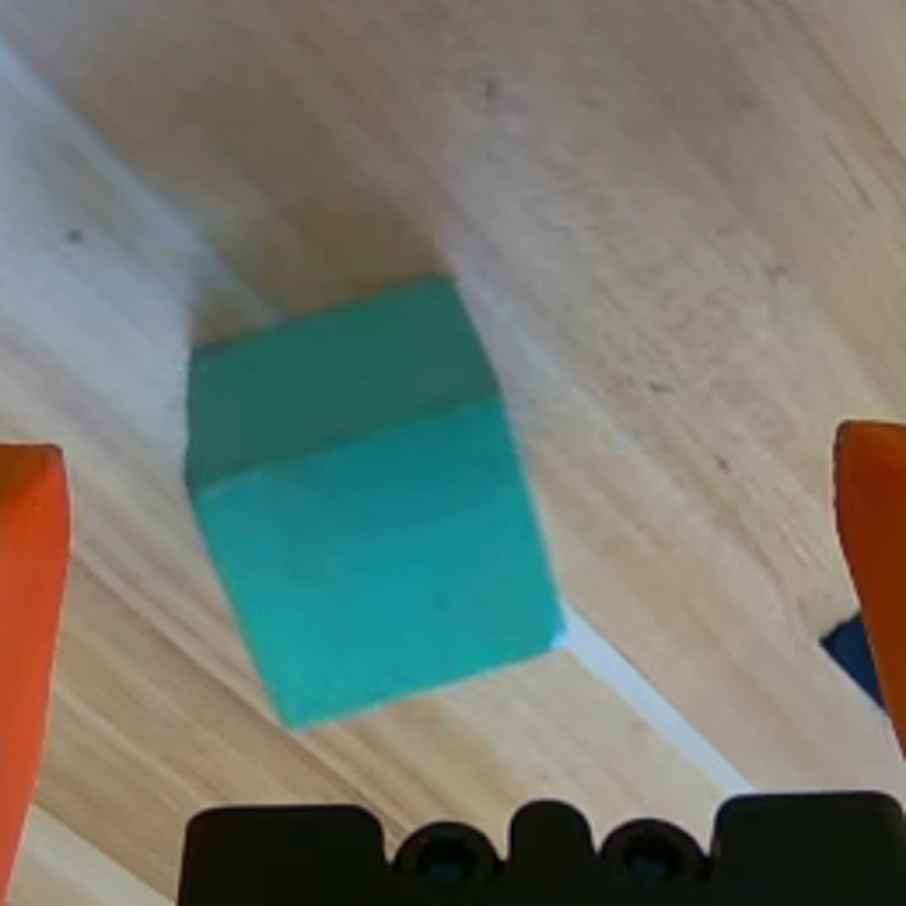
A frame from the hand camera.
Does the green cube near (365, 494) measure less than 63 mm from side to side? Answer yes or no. yes
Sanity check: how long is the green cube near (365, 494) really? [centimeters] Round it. 6 cm
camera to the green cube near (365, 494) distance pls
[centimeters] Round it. 17 cm
